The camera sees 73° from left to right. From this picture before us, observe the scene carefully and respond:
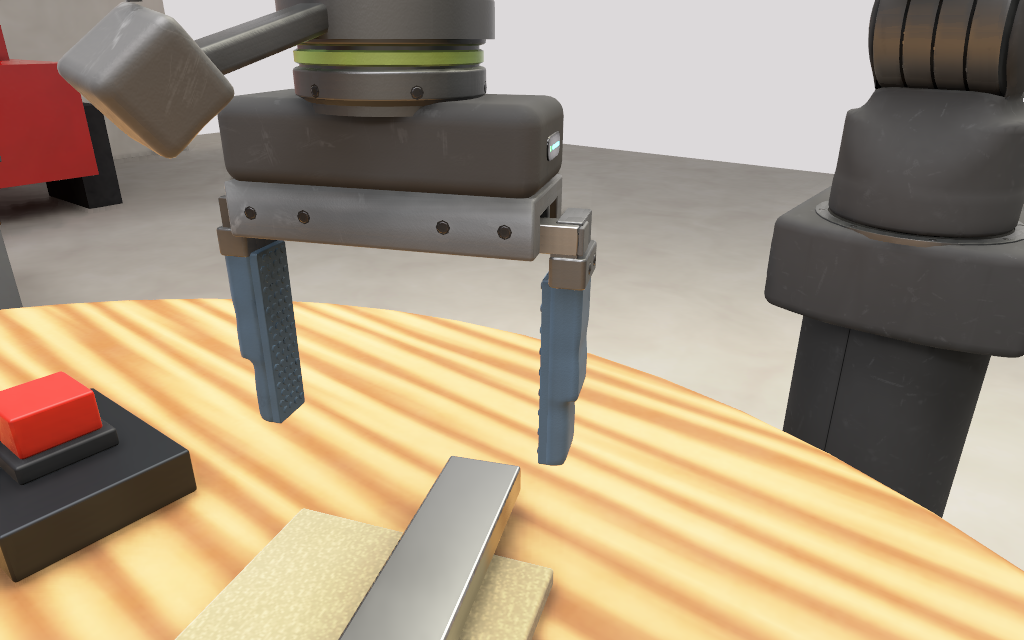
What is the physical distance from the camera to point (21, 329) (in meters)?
0.654

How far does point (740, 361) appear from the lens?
2286 millimetres

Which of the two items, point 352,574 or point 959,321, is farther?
point 959,321

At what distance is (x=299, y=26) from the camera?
0.614 feet

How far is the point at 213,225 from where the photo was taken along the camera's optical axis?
3.869 m

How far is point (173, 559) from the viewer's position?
370mm

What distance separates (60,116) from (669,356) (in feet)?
11.499

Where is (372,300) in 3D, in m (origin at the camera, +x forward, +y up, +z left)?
(2.796, 0.079, 0.568)

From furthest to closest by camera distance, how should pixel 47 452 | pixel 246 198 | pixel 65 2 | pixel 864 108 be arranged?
pixel 65 2
pixel 864 108
pixel 47 452
pixel 246 198

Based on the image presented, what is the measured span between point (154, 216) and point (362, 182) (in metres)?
4.386

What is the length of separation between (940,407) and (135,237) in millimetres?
3875

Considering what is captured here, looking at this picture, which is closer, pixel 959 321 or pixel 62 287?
pixel 959 321

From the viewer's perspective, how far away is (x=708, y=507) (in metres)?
0.412

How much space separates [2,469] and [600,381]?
0.402 meters

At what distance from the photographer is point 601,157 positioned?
19.767 feet

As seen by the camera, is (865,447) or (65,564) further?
(865,447)

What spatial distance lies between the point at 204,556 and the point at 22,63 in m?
4.294

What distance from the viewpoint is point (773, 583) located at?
13.98 inches

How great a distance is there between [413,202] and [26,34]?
21.181 feet

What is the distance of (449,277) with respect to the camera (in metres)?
3.061

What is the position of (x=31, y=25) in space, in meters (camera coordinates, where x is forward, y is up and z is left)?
(5.158, 2.212, 3.609)

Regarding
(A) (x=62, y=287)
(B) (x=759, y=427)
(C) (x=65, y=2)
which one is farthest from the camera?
(C) (x=65, y=2)

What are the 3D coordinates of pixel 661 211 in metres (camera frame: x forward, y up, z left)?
(4.207, 0.665, -0.916)
